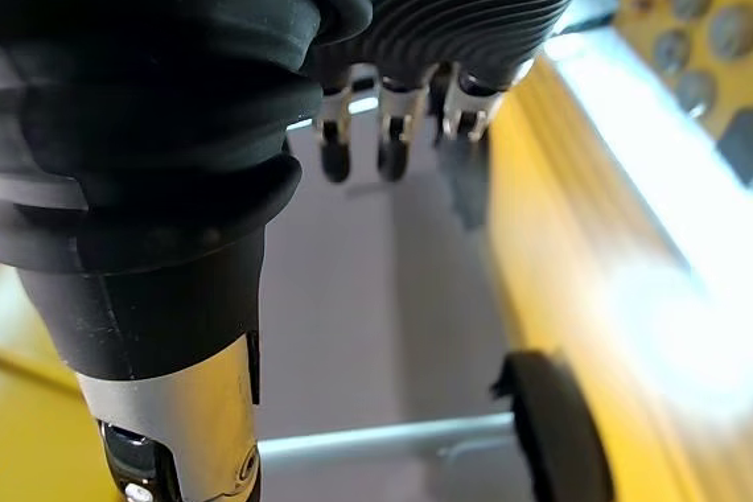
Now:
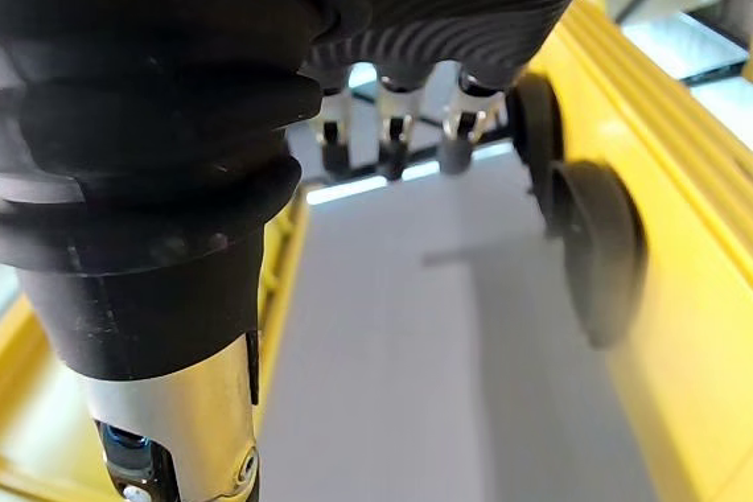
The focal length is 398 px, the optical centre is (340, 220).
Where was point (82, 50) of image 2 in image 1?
on the gripper
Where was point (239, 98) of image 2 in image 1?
on the gripper
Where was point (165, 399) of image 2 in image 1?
on the gripper
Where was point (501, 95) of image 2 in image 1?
on the gripper
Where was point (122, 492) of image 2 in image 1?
on the gripper
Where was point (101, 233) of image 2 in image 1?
on the gripper
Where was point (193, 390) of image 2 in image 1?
on the gripper
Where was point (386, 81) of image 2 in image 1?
on the gripper
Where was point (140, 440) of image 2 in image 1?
on the gripper
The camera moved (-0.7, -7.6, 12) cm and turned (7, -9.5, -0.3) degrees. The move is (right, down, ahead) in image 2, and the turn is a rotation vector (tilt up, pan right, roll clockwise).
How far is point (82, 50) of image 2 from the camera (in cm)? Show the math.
Match in image 1: it moves with the camera, so can't triangulate
Estimated depth: about 4.5 cm
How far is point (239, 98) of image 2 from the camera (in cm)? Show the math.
Match in image 1: it moves with the camera, so can't triangulate
Estimated depth: about 5.8 cm
